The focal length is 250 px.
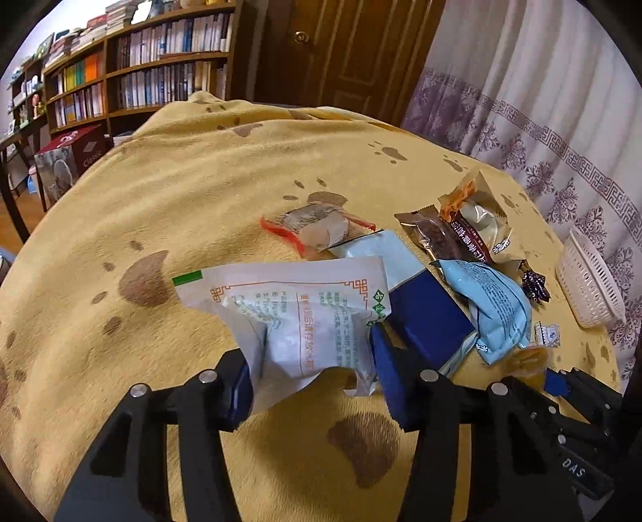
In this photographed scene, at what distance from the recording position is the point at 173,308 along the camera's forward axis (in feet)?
0.41

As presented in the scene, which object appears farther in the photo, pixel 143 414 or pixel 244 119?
pixel 244 119

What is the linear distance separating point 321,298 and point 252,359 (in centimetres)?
3.8

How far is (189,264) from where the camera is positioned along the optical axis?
14.4 centimetres

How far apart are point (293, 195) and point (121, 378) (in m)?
0.20

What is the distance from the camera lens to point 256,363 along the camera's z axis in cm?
8.9

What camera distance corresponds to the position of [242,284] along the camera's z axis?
0.339ft

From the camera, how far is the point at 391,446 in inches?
4.21

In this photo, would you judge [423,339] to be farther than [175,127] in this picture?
No

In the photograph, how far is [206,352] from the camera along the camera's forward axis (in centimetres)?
11.9

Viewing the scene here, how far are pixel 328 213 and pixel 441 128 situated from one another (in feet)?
3.22

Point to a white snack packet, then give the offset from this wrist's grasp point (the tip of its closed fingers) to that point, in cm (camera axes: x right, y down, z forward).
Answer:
(297, 313), offset (-0.8, -1.5, -3.3)

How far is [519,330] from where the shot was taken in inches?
5.15

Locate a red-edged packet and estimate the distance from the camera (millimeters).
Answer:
[321,231], 156 millimeters

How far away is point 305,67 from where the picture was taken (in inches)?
37.82

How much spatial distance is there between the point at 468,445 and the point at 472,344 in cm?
7.3

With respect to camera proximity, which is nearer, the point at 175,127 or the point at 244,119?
the point at 175,127

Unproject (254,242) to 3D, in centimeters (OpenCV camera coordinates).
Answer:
(-4.6, -1.6, 17.5)

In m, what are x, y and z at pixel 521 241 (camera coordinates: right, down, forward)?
(0.310, -0.037, 0.284)
